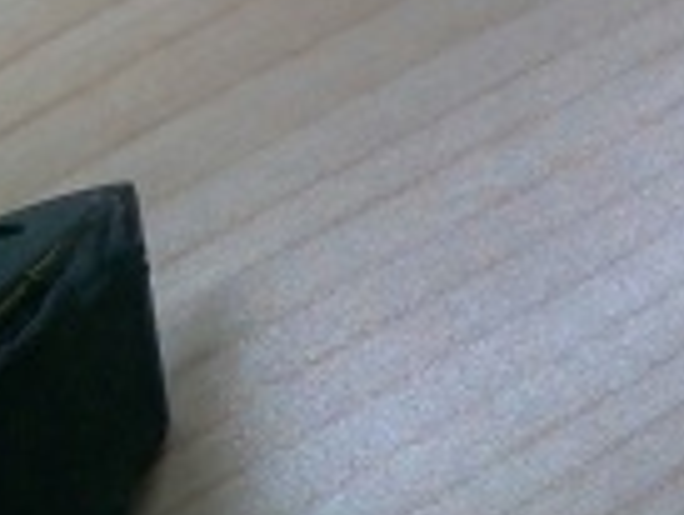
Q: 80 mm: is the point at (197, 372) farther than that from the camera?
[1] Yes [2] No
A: 1
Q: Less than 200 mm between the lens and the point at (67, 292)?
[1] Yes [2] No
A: 1
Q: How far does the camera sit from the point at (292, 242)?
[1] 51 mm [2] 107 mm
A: 2
